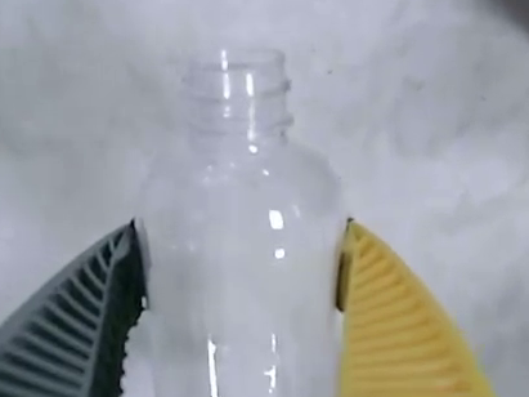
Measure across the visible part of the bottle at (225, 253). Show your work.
Actual span: about 3.9 cm
Edge pixels: (148, 253), (336, 253)
Span in pixels = 336 - 148 = 188 px
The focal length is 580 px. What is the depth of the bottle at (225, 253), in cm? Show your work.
Distance = focal length * actual span / span in pixels = 580 * 3.9 / 188 = 12.0 cm
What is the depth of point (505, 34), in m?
0.174
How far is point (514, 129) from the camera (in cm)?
17.7
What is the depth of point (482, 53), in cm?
17.4
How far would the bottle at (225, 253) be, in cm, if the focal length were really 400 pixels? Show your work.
Distance = focal length * actual span / span in pixels = 400 * 3.9 / 188 = 8.3 cm
